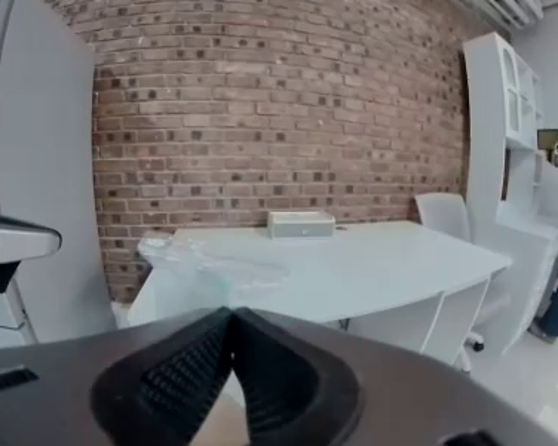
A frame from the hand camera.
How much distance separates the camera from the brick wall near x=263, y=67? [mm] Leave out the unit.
828

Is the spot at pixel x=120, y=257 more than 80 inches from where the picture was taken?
No

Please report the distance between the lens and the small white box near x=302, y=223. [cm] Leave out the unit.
85.5

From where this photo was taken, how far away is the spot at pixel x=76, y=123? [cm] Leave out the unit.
52.1

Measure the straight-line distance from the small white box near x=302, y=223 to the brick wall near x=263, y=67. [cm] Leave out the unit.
67.7

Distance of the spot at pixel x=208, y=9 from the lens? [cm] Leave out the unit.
68.3

